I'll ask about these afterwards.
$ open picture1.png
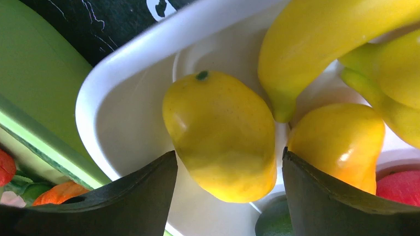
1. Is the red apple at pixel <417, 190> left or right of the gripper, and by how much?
Right: 5.1 inches.
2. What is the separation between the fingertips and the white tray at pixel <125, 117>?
About 2.6 inches.
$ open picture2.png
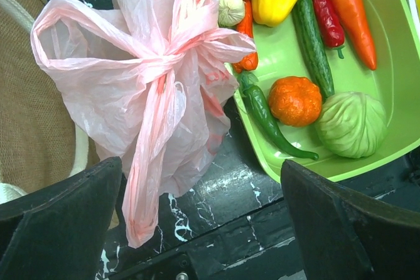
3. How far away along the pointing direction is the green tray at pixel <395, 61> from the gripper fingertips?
About 10.8 inches.
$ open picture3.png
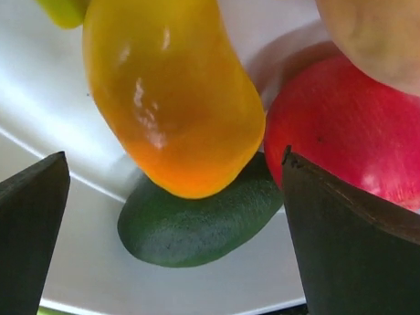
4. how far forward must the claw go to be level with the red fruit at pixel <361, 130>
About 0.3 inches.
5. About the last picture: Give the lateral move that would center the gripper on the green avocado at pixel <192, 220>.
Right: 0.4 inches.
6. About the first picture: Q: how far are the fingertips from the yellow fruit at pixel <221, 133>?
About 1.3 inches.
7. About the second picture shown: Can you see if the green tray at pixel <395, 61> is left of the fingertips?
No.
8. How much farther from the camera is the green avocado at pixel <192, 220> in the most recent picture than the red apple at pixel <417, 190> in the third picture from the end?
1.7 inches.
